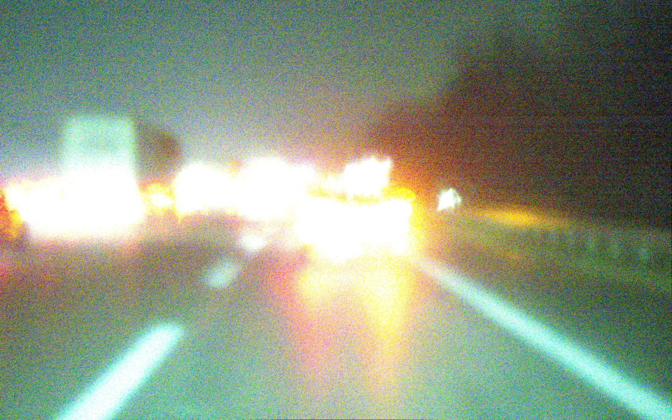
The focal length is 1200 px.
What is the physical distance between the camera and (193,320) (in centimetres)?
1356

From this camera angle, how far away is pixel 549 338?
12132 mm

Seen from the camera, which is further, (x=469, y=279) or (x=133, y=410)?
(x=469, y=279)

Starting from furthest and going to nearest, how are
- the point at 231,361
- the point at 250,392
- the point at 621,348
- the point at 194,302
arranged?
the point at 194,302 → the point at 621,348 → the point at 231,361 → the point at 250,392

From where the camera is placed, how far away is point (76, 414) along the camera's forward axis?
7.93 metres

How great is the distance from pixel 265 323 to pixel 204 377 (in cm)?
367

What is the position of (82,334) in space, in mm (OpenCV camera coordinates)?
(-2580, 1313, 12297)

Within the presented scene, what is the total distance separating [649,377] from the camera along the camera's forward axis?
923 centimetres

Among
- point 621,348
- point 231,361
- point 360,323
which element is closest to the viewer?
point 231,361

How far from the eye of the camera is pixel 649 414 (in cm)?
816

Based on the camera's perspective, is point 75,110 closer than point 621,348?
No

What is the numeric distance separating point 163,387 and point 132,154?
3383 cm

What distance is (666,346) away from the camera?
11609 millimetres

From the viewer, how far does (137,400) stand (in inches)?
342

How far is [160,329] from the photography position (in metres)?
12.8

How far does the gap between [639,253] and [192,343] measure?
46.8 feet

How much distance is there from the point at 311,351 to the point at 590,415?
136 inches

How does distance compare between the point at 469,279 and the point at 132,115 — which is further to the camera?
the point at 132,115

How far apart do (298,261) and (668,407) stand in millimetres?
13003

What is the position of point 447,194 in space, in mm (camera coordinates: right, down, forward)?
(4791, -482, 50365)

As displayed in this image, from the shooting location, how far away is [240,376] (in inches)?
378

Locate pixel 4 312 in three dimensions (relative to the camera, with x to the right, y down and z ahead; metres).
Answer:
(-3.88, 1.25, 14.11)

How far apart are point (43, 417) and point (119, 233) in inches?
1377
